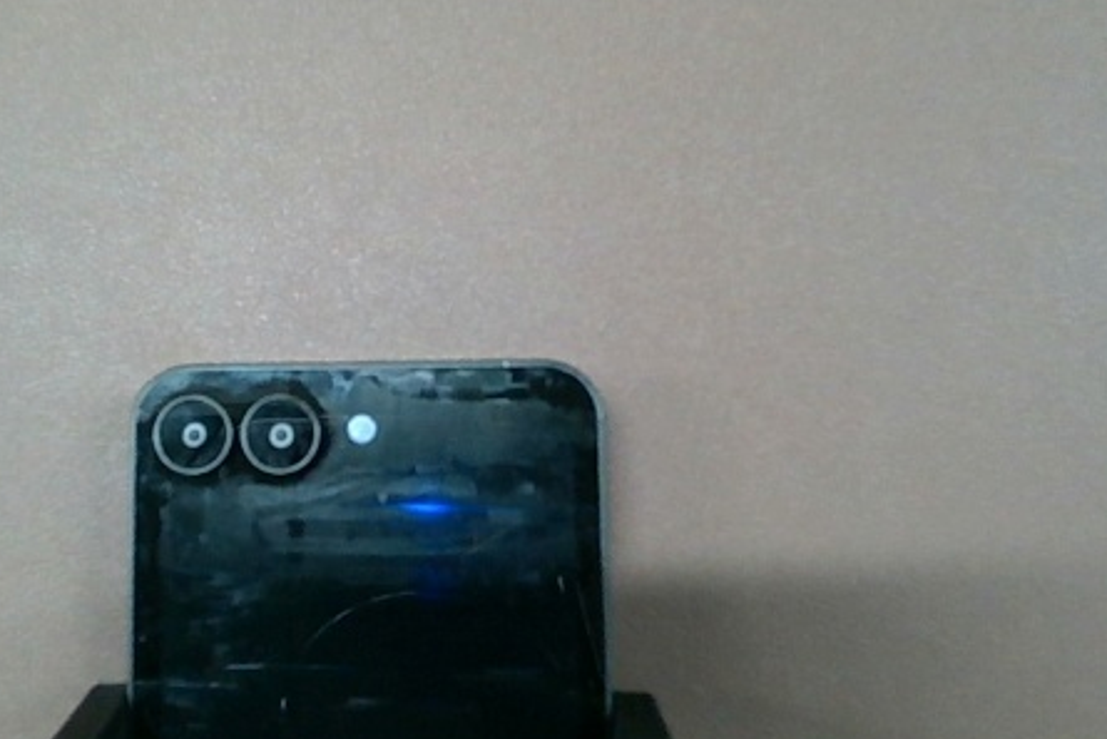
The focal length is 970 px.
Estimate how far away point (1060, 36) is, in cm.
16.5
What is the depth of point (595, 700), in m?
0.145
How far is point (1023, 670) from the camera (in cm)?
15.7
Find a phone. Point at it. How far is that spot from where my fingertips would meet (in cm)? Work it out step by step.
Where the fingertips would meet: at (380, 730), depth ≈ 16.4 cm
Phone: at (369, 687), depth ≈ 14.5 cm
Ahead = object depth - fingertip depth = 14.5 - 16.4 = -1.9 cm
Right of the fingertips ≈ 0.0 cm
Down from the fingertips ≈ -1.3 cm
Total distance = sqrt(ahead^2 + right^2 + down^2) = sqrt((-1.9)^2 + 0.0^2 + (-1.3)^2) = 2.3 cm
